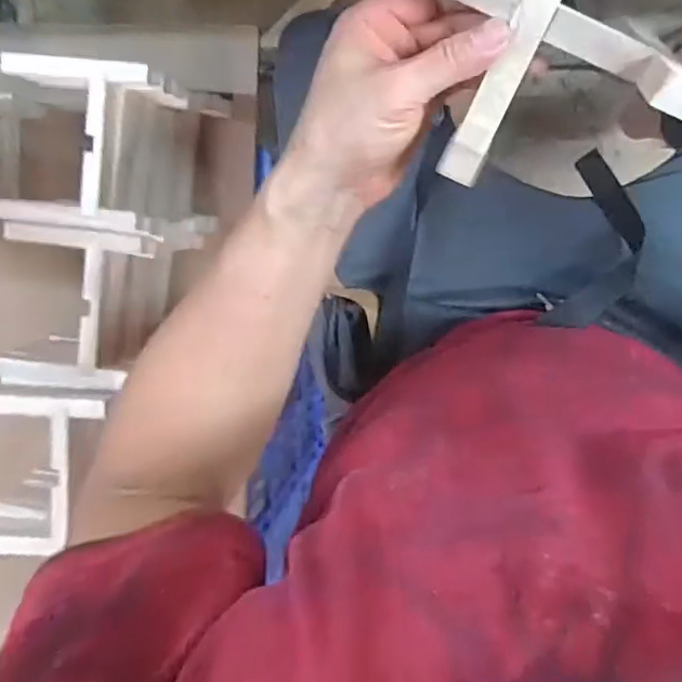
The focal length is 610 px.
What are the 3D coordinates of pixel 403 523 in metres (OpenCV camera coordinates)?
(0.027, 0.066, 0.257)

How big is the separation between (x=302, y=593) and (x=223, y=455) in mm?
149

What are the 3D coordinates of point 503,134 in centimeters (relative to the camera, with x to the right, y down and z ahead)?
(30.1, -37.9, 103.5)

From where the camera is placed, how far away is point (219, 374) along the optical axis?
367 millimetres

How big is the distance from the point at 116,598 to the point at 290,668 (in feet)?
0.354

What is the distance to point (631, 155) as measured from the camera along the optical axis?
103.5 cm

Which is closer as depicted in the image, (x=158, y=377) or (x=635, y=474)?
(x=635, y=474)

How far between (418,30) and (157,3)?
1097 millimetres

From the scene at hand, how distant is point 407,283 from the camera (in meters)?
0.520

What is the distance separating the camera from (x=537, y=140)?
1.046 metres

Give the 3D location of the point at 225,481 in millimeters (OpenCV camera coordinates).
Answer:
(-62, 73, 389)

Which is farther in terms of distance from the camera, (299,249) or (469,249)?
(469,249)

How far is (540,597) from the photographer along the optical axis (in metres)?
0.210

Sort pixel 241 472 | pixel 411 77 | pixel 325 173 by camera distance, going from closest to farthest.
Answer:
pixel 411 77 → pixel 325 173 → pixel 241 472

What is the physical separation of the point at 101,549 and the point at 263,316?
131 millimetres

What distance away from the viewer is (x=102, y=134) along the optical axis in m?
0.587

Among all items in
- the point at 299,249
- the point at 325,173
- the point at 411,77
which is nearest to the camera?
the point at 411,77

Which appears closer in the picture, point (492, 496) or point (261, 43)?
point (492, 496)

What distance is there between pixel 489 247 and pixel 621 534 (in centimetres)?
33.5

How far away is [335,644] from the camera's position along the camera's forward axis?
0.219 metres

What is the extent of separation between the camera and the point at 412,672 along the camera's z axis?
0.200 metres

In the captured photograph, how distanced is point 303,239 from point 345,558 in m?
0.162

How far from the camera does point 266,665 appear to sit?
8.86 inches
